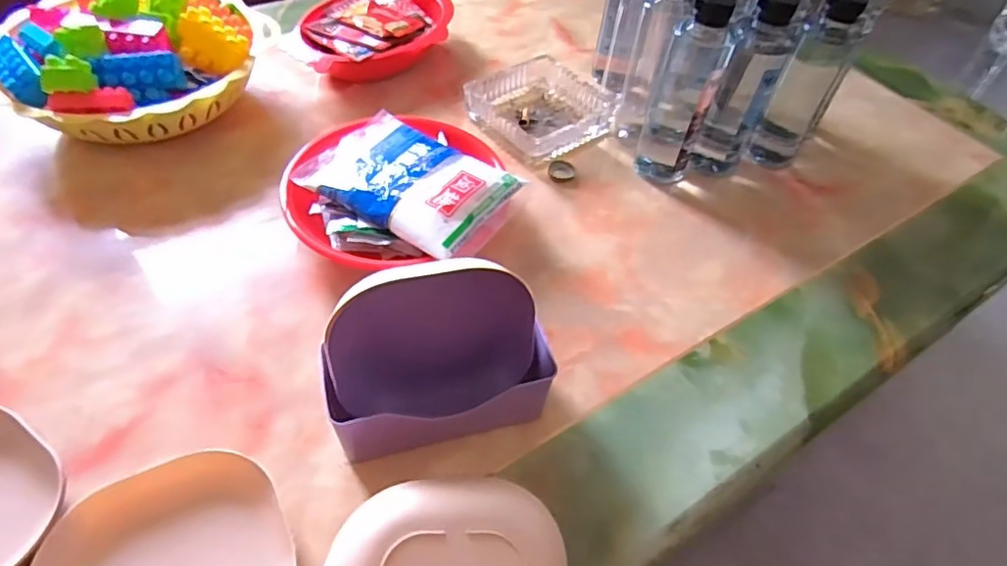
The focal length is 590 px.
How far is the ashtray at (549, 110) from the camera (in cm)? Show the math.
Edges: (482, 131), (604, 87)
Physical size ≈ 14.0 cm
Size in the image = √((604 - 482)² + (131 - 87)²) = 130 px
Depth = focal length · physical size / size in the image = 590 · 14.0 / 130 = 63.5 cm
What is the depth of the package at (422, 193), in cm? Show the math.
Edges: (327, 148), (492, 236)
Physical size ≈ 15.8 cm
Size in the image = √((492 - 327)² + (236 - 148)²) = 187 px
Depth = focal length · physical size / size in the image = 590 · 15.8 / 187 = 49.9 cm
